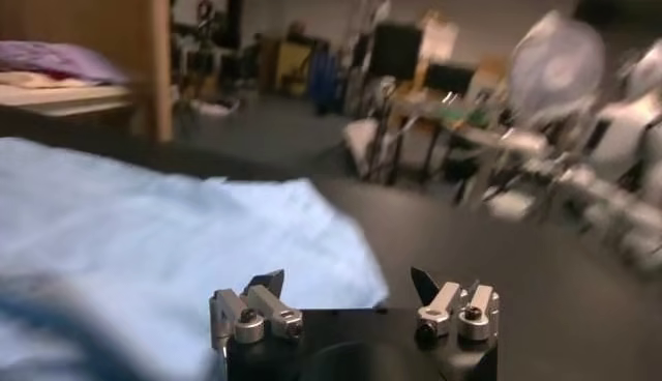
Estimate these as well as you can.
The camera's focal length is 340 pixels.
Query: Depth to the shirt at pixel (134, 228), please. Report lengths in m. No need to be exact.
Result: 0.35 metres.
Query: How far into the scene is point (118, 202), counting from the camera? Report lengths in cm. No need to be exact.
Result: 39 centimetres.
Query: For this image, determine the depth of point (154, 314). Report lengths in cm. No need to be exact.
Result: 24 centimetres.
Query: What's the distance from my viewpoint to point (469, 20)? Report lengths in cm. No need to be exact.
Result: 633 centimetres.
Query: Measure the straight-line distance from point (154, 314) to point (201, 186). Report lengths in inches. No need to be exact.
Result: 9 inches.
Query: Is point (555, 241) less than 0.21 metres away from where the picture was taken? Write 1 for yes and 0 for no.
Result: 0
